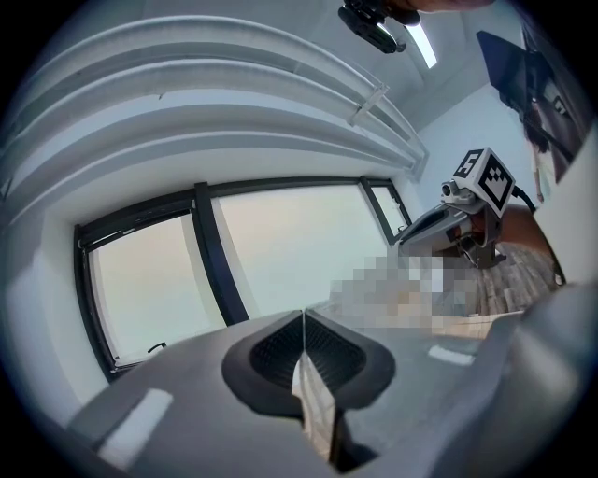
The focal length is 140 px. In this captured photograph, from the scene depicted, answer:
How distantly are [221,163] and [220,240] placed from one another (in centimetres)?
40.8

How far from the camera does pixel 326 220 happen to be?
1181 millimetres

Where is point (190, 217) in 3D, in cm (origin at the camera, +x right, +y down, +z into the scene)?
(-62.3, -12.5, 66.6)

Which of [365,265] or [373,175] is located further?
[373,175]

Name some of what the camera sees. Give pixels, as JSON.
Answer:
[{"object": "drawstring", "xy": [313, 403]}]

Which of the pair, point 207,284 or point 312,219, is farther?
point 312,219

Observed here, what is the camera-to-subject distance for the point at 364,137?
3.883 feet

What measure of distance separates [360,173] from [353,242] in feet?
2.724

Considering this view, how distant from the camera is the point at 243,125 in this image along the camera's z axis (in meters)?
0.651

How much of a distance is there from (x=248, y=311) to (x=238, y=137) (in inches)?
37.58

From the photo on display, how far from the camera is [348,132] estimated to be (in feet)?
3.448

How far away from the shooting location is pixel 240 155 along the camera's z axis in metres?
0.645

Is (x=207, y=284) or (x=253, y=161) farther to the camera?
(x=253, y=161)

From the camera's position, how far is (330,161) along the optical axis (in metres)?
1.038

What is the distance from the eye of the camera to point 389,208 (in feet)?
5.878

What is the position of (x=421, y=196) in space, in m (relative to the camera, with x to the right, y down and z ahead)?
(2.030, -0.741, 1.911)

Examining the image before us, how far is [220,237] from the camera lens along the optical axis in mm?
764

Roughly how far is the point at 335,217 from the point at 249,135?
923 mm
